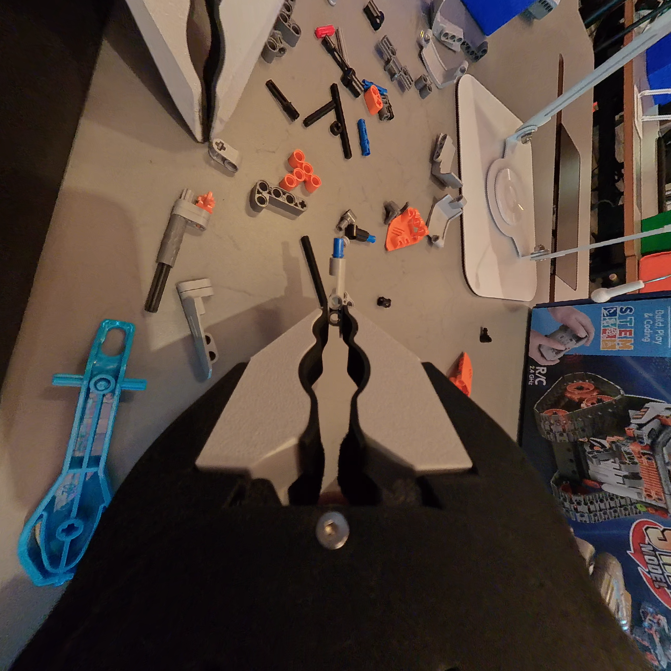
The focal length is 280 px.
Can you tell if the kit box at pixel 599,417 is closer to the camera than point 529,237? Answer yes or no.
yes

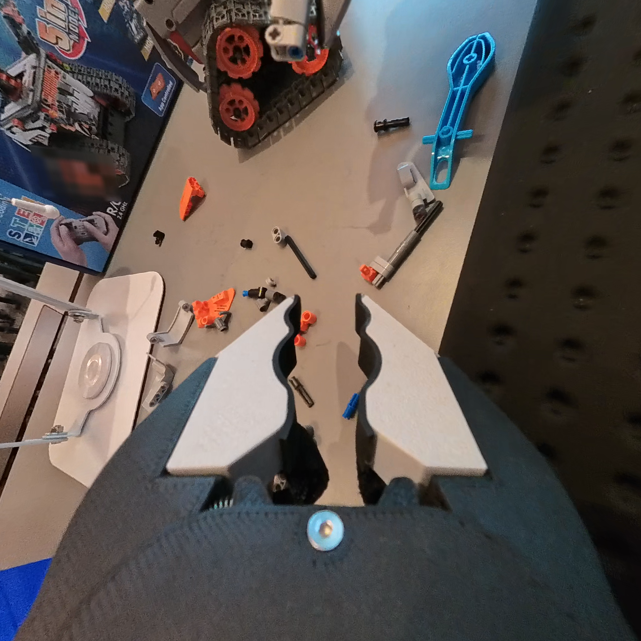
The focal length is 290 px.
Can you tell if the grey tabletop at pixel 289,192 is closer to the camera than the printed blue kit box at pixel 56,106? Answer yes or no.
yes

